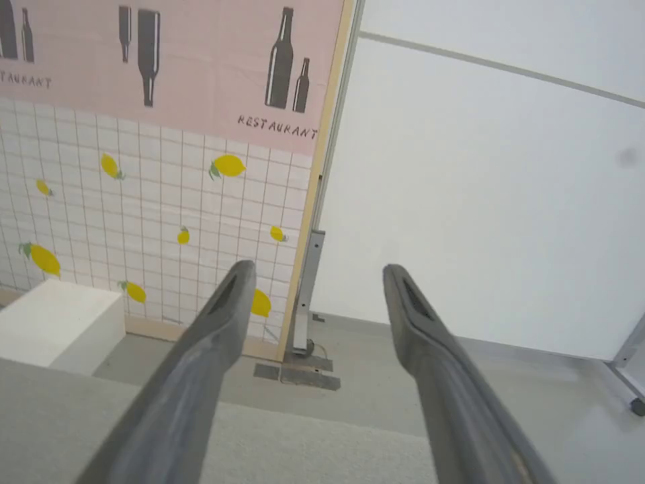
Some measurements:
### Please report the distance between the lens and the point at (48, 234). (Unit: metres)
0.820 m

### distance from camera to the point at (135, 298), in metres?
0.892 m

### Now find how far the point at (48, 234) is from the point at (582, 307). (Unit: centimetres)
158.6 cm

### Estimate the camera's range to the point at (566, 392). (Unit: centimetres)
110.9 cm

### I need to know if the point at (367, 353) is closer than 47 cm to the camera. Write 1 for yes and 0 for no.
0

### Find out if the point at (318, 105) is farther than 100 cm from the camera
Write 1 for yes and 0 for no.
0

